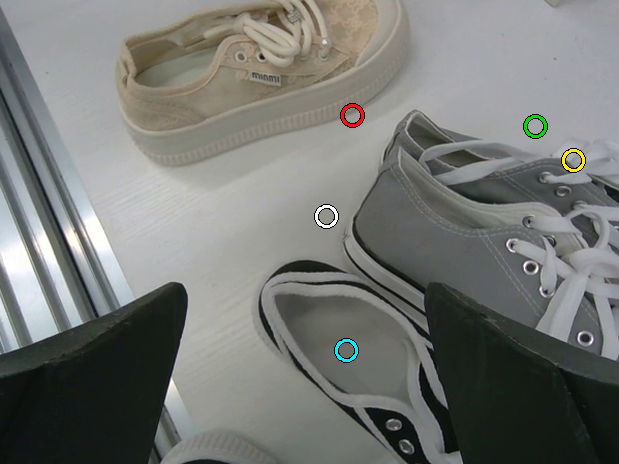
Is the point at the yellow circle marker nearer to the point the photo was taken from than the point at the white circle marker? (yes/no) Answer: yes
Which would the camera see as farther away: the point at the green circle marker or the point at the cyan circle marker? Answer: point at the green circle marker
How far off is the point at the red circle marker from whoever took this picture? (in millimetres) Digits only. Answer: 353
